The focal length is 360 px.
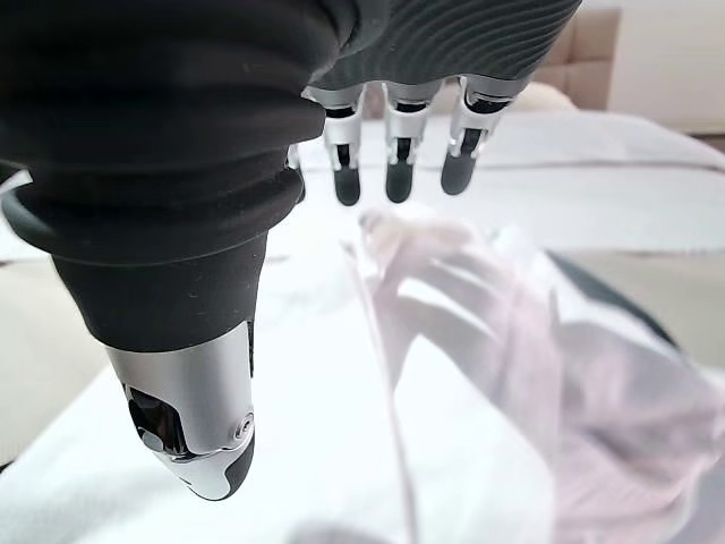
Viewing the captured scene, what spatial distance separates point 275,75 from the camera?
0.173ft

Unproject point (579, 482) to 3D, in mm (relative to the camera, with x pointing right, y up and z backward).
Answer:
(111, -92, -170)

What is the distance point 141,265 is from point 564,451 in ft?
0.672

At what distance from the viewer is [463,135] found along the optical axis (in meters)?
0.158

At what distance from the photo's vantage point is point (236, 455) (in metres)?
0.088

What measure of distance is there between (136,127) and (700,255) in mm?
497

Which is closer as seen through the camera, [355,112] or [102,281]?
[102,281]

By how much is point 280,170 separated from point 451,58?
57 mm

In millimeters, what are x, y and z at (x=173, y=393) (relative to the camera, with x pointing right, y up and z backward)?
(-36, -22, -74)

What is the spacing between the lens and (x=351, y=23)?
2.43 inches

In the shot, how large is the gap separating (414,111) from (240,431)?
0.444ft

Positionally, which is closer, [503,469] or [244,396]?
[244,396]

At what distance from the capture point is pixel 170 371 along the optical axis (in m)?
0.071

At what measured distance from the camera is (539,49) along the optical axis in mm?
89

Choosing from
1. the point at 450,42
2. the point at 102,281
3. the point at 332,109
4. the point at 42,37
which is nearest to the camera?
the point at 42,37

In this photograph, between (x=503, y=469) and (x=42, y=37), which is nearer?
(x=42, y=37)

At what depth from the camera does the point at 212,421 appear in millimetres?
80

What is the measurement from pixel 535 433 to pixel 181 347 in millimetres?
182

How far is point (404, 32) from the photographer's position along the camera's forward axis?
0.080m

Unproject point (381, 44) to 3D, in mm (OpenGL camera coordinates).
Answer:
(8, 57, -83)

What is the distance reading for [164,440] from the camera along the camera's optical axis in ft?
0.259

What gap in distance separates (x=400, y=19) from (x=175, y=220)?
0.213 feet

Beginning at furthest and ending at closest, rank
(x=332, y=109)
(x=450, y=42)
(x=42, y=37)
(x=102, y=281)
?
(x=332, y=109)
(x=450, y=42)
(x=102, y=281)
(x=42, y=37)
